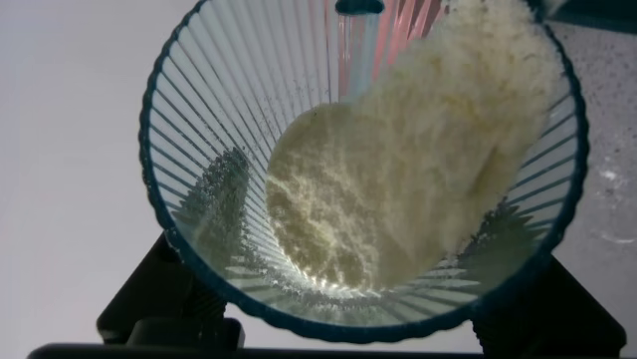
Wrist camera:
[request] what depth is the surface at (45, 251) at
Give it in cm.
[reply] around 41.5 centimeters
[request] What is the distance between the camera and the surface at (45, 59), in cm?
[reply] around 34.0 centimeters
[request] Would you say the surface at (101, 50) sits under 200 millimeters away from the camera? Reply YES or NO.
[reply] NO
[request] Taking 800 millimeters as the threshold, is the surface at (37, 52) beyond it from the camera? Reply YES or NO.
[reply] NO
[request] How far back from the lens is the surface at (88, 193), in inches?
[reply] around 15.6 inches
